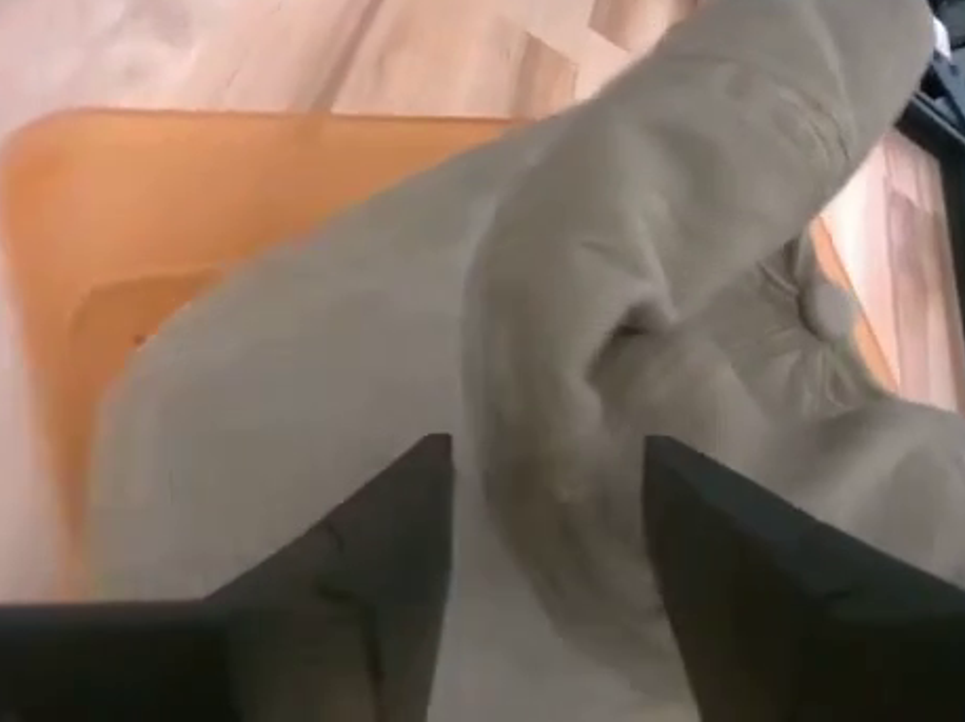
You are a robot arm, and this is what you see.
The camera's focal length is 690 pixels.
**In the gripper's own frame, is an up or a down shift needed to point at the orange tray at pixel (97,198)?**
Up.

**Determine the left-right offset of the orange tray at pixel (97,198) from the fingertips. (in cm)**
Left by 9.2 cm.

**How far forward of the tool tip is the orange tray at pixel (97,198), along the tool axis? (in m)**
0.045 m.

